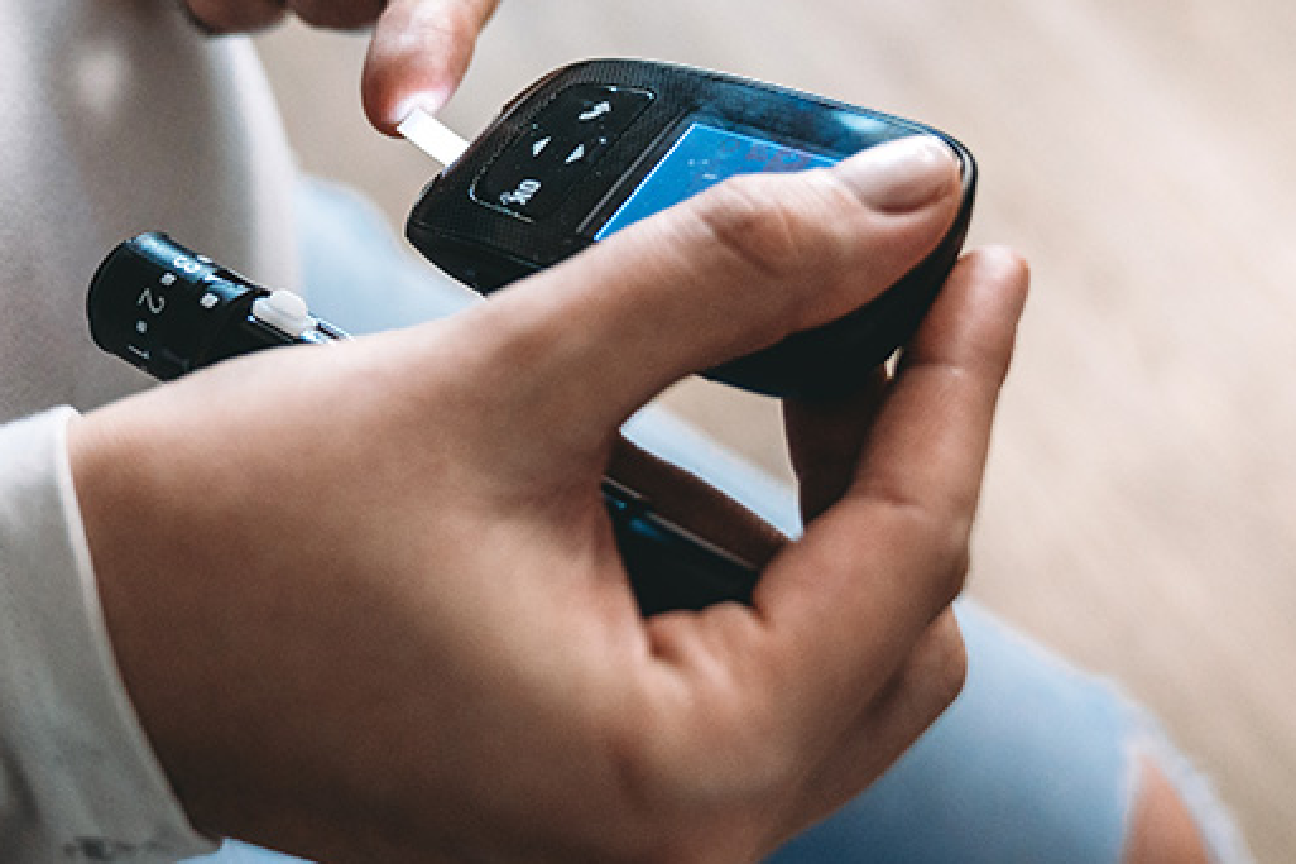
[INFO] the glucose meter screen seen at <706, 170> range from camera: 0.314 m
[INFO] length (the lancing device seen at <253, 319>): 0.096 m
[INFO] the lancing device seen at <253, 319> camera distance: 0.292 m
